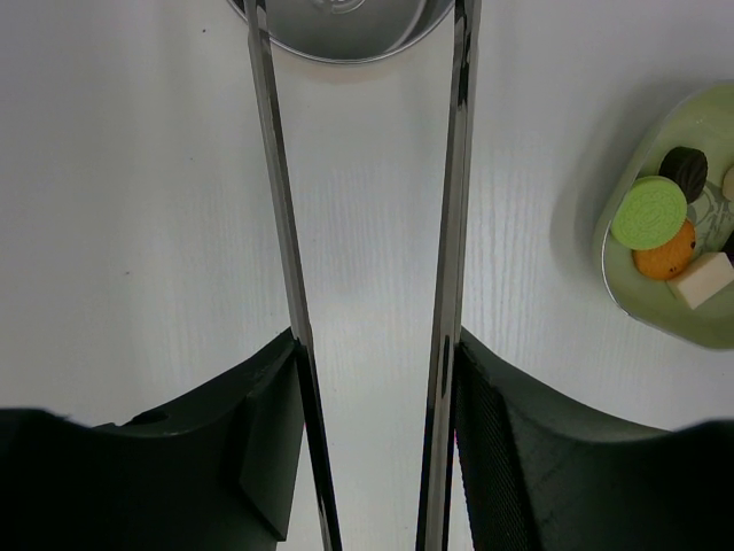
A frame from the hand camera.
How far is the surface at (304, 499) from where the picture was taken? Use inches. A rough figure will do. It's 12 in away.
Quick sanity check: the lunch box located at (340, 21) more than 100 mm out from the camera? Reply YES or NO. YES
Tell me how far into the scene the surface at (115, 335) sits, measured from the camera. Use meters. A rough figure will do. About 0.27 m.
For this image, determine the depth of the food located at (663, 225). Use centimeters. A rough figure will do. It's about 27 cm away.
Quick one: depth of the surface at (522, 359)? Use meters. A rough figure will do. The camera is 0.30 m from the surface at (522, 359).
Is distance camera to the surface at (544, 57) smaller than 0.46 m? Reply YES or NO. YES
